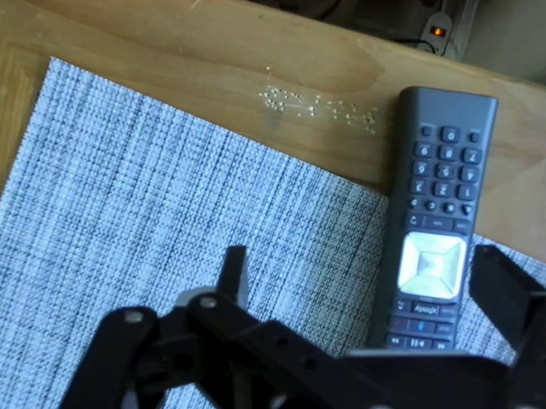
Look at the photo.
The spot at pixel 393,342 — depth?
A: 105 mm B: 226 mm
B
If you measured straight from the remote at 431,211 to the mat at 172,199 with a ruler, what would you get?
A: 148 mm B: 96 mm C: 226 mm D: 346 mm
A
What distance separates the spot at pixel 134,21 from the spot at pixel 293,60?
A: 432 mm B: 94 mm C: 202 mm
B
